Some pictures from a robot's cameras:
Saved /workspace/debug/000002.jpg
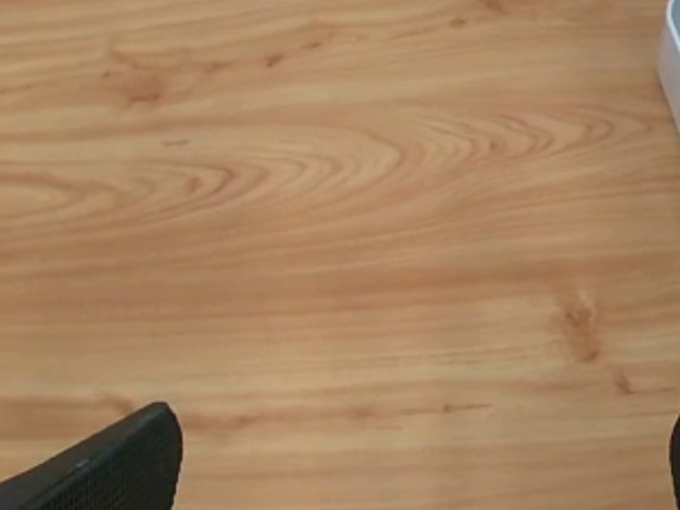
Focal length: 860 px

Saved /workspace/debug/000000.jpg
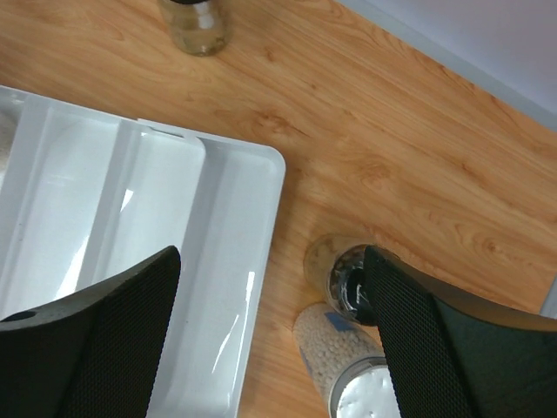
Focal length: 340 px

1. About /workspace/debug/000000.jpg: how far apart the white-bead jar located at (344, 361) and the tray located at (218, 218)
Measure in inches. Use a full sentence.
The straight-line distance between the white-bead jar located at (344, 361) and the tray located at (218, 218) is 7.0 inches.
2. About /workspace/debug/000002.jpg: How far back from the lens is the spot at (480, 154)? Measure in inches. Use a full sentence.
The camera is separated from the spot at (480, 154) by 16.2 inches.
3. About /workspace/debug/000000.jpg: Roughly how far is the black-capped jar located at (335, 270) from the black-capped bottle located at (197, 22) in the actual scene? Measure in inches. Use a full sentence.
The distance from the black-capped jar located at (335, 270) to the black-capped bottle located at (197, 22) is 9.2 inches.
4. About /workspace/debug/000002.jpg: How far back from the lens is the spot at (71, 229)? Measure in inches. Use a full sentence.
From where the picture was taken, the spot at (71, 229) is about 17.5 inches away.
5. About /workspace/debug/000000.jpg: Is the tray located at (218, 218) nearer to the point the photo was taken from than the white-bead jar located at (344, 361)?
No.
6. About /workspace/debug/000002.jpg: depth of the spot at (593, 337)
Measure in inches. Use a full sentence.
The distance from the camera to the spot at (593, 337) is 14.4 inches.
